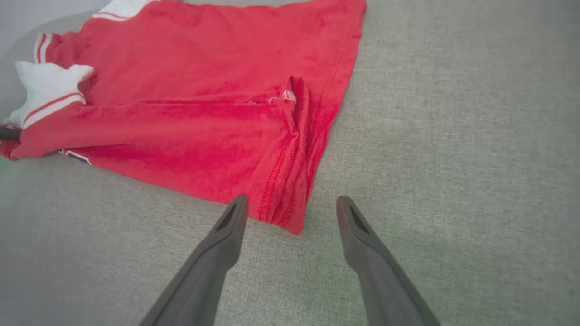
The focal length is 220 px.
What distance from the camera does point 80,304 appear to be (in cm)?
18.4

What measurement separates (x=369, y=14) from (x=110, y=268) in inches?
13.23

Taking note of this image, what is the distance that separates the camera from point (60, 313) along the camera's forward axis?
18.8cm

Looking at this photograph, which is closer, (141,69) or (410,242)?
(410,242)

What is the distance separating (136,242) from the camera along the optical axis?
183mm

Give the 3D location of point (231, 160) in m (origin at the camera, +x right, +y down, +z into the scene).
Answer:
(-0.045, -0.001, 0.173)

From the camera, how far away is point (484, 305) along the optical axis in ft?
0.41

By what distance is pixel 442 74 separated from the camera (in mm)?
179

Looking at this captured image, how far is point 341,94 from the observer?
18.1 centimetres

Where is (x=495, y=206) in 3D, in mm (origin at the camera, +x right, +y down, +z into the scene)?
(133, 28, 140)

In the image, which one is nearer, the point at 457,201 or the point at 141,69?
the point at 457,201

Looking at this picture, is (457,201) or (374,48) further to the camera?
(374,48)

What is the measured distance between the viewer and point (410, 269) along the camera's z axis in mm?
139

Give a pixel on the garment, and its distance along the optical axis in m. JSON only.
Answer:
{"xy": [204, 113], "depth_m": 0.189}

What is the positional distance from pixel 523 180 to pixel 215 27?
303 mm

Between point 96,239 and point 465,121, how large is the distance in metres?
0.32

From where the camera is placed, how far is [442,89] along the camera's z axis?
17.4 cm
